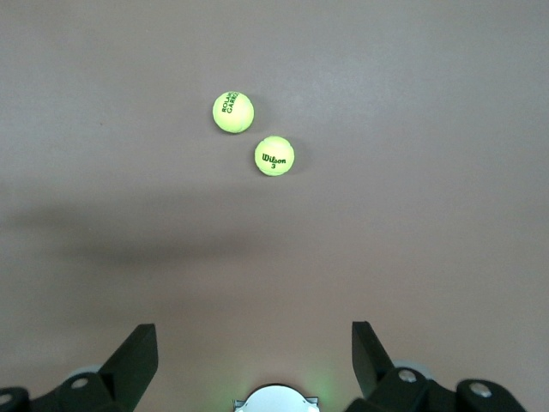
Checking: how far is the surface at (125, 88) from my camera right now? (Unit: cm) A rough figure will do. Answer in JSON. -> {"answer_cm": 58}
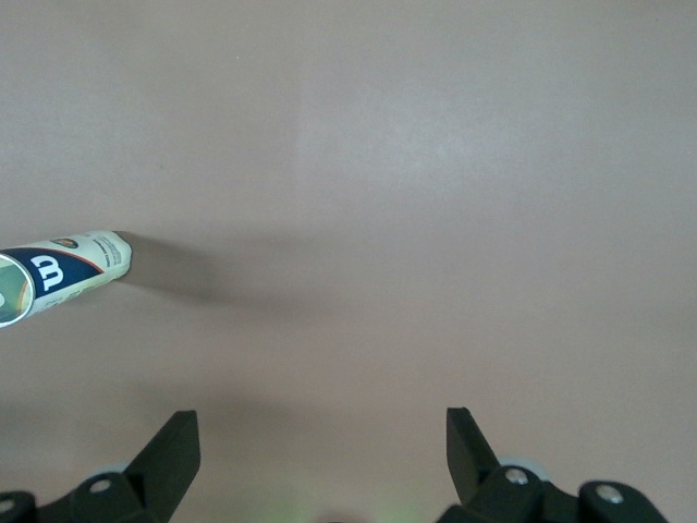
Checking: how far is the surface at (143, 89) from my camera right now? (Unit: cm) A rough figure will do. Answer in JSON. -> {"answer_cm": 56}
